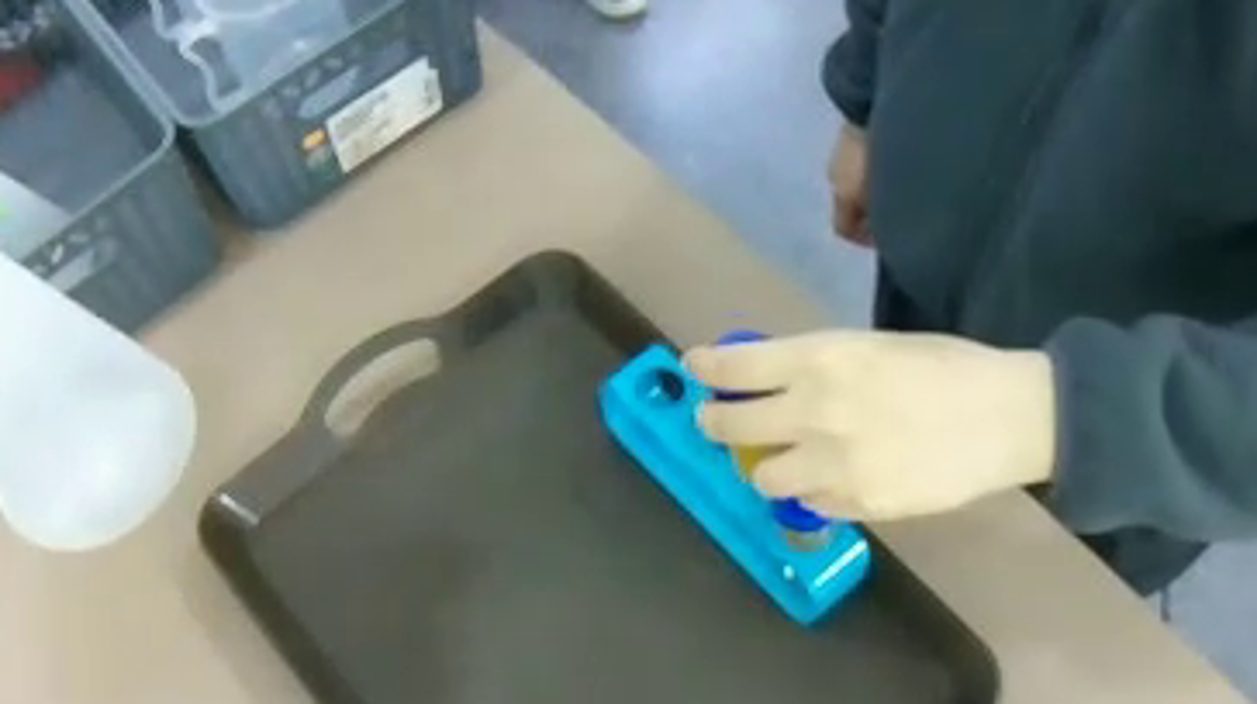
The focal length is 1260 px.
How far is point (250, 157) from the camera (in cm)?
74.7
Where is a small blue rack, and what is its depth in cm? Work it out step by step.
Position in the image: (650, 398)
Opposite edges: (617, 374), (849, 596)
Span in the image = √((849 − 617)² + (596 − 374)²) = 321 px
Actual span ≈ 17.5 cm
Distance from the camera = focal length × actual span / span in the image = 1260 × 17.5 / 321 = 68.7 cm
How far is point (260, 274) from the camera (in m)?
0.81
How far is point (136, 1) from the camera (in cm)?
90.1
